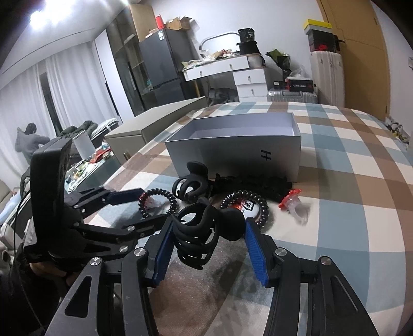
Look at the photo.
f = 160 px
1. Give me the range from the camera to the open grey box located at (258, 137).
About 16.6 cm
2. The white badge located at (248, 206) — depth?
About 16.8 cm
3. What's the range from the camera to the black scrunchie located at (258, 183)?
About 18.0 cm
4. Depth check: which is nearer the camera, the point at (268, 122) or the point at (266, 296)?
The point at (266, 296)
